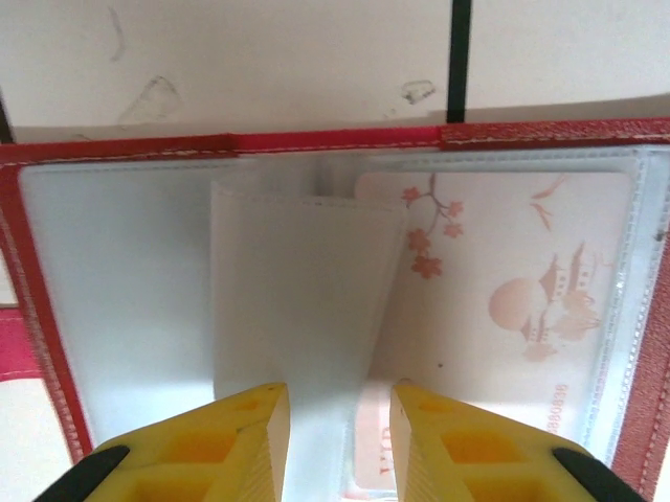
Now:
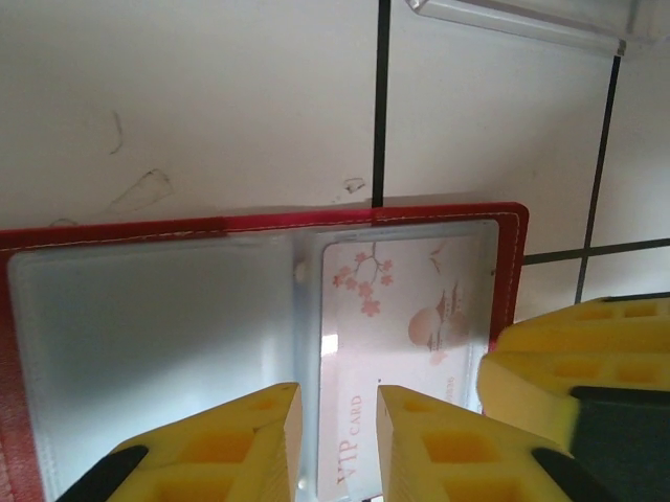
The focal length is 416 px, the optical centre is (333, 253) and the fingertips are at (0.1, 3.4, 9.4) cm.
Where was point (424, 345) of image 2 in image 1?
[515, 330]
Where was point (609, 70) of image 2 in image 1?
out of view
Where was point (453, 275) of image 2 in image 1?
[576, 233]
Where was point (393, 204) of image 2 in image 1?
[478, 119]
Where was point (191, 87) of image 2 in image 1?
out of view
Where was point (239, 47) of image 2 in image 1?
out of view
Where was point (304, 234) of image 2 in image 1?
[334, 160]
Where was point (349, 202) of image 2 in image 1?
[409, 116]
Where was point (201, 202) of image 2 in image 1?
[214, 116]
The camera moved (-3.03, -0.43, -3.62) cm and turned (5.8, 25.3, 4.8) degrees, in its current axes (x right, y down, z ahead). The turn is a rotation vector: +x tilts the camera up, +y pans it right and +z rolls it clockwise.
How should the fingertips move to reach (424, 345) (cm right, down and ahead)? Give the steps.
Same point in image 1: (515, 330)
Lens distortion: small
With the camera's turn undone = (515, 330) rotated by (-5.8, -25.3, -4.8) degrees = (330, 359)
Parallax in x = 330 - 424 = -94 px
Pixels from centre = 330 - 333 = -3 px
Depth = (focal length * move right - pixels from centre * move ahead) / parallax = (416 * (-3.03) - (-3) * (-3.62)) / (-94) = (-1260.48 - 10.86) / (-94) = -1271.34 / (-94) = 13.5 cm
Right of the camera = (x - centre x) * depth / focal length = (424 - 333) * 13.5 / 416 = 3.0 cm
Down from the camera = (y - centre y) * depth / focal length = (345 - 253) * 13.5 / 416 = 3.0 cm
From the fingertips = (right, down, depth) - fingertips = (3.0, 3.0, 13.5) - (0.1, 3.4, 9.4) = (2.9, -0.4, 4.1) cm
Is that point where the fingertips would close? no
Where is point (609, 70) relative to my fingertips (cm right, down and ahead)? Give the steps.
Same point in image 1: out of view, so can't triangulate
Depth: about 15.3 cm
Right of the camera: about 10.3 cm
Down from the camera: about -6.8 cm
From the fingertips = (right, down, depth) - fingertips = (10.3, -6.8, 15.3) - (0.1, 3.4, 9.4) = (10.2, -10.2, 5.9) cm
Is that point where the fingertips would close? no
